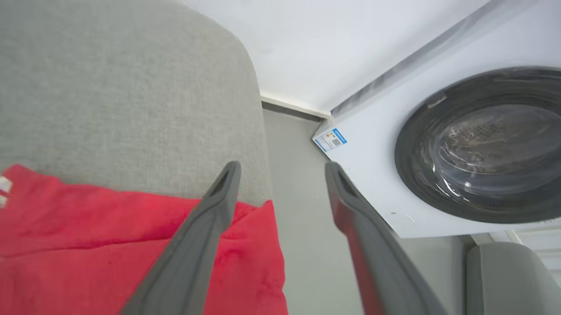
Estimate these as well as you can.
the surface at 256,20 camera distance - 47.3 centimeters.
camera range to the surface at 45,13 - 18.8 centimeters.
larger camera distance the surface at 94,109 or the surface at 103,13 - The surface at 103,13.
the surface at 124,138 z-depth - 18.7 centimeters.
